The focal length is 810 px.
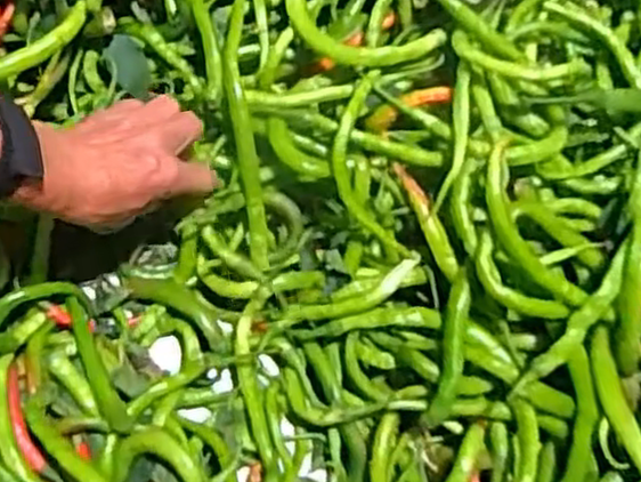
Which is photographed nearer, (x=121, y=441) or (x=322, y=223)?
(x=121, y=441)

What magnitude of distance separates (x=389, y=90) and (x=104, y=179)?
22.9 centimetres

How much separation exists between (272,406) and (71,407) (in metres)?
0.146

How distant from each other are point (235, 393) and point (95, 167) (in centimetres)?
20.6

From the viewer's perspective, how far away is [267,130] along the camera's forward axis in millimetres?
598

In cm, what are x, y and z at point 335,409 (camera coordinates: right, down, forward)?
(0.8, 11.9, 60.6)

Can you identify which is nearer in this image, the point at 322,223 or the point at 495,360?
the point at 495,360

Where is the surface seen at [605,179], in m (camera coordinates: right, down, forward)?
(0.194, -0.045, 0.596)

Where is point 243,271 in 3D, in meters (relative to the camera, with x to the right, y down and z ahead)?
(-0.058, 0.022, 0.604)

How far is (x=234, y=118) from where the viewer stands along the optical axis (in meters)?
0.605

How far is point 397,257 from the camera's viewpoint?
1.995ft

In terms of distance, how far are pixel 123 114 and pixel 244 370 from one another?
0.208m

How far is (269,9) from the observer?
0.651 metres

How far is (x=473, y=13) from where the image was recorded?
58.5cm

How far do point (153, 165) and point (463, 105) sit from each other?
0.222 meters

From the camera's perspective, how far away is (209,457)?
23.26 inches

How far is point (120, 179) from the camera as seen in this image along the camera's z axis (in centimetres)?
50.6

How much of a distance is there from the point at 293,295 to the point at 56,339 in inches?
7.23

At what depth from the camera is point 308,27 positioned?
61.6cm

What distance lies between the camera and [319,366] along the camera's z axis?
62.8 cm
